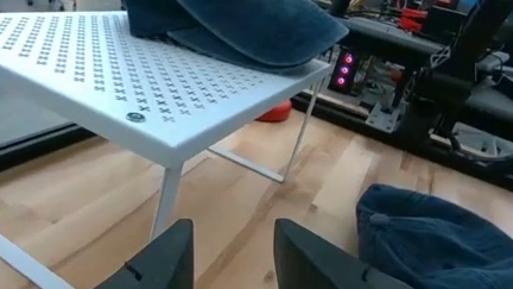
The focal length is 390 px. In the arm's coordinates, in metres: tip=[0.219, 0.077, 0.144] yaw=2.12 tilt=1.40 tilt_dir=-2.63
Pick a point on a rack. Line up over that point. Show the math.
Rack: at (55, 62)
Spot straight below the gripper: below the picture
Offset right in the picture ≈ -0.098 m
Offset up in the picture ≈ 0.145 m
Picture right, in the arm's axes = (cos(yaw), sin(yaw)) = (cos(2.12), sin(2.12)) = (-0.522, 0.853)
Picture up, in the arm's axes = (-sin(yaw), cos(yaw)) = (-0.853, -0.522)
Move = offset right × picture right + offset up × picture up = -0.098 × (-0.522, 0.853) + 0.145 × (-0.853, -0.522) = (-0.073, -0.159) m
Goal = tip + move = (0.219, 0.077) + (-0.073, -0.159) = (0.146, -0.082) m
Length of the move = √((-0.073)² + (-0.159)²) = 0.175 m
Lined up to begin with (within 0.02 m)? 0.175 ≥ 0.02, so no
